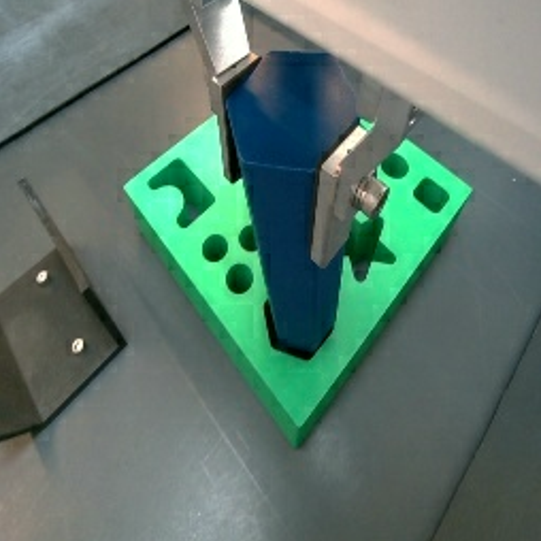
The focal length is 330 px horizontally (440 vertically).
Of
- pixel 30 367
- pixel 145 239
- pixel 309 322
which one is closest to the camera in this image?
pixel 309 322

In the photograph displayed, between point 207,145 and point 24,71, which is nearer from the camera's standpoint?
point 207,145

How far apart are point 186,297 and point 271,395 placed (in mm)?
123

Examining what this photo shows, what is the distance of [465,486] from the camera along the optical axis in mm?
231

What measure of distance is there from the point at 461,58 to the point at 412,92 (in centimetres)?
1.2

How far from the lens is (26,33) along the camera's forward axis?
0.404 metres

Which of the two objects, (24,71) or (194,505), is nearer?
(194,505)

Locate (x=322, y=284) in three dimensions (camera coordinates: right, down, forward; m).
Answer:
(0.026, 0.005, 0.164)

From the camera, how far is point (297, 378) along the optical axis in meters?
0.227

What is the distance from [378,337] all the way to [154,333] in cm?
19.7

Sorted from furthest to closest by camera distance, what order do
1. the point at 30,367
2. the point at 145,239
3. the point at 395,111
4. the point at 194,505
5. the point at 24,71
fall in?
the point at 24,71 → the point at 145,239 → the point at 30,367 → the point at 194,505 → the point at 395,111

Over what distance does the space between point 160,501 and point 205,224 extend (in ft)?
0.537

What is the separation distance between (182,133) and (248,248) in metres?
0.180

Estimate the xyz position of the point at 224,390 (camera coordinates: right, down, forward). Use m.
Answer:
(-0.038, 0.074, 0.272)

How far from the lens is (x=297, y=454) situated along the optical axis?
0.252m

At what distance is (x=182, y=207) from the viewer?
11.51 inches

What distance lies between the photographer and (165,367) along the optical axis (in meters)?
0.281

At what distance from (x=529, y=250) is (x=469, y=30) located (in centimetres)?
34.5

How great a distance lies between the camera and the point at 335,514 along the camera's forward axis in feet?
0.770

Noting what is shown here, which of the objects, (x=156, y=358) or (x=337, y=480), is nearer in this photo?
(x=337, y=480)

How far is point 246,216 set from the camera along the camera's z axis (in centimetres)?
28.6

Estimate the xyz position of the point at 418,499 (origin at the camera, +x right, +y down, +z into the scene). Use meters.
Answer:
(0.106, 0.123, 0.238)

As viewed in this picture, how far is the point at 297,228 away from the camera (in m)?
0.130
